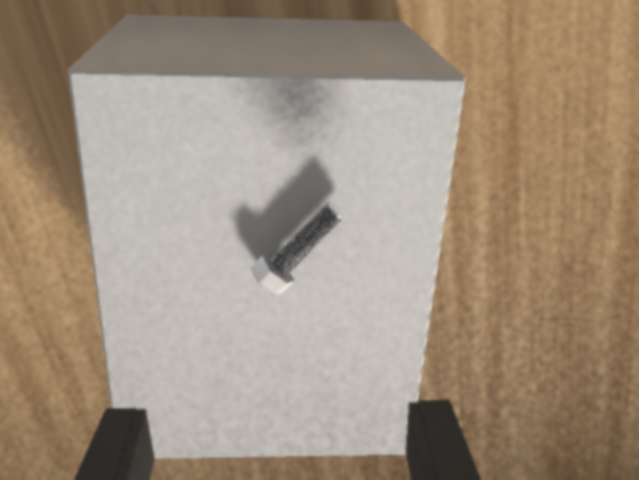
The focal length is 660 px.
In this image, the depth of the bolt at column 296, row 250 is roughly 16.0 cm.
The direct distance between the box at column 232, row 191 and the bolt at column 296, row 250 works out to 2.1 cm.
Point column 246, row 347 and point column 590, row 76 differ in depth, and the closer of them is point column 246, row 347.
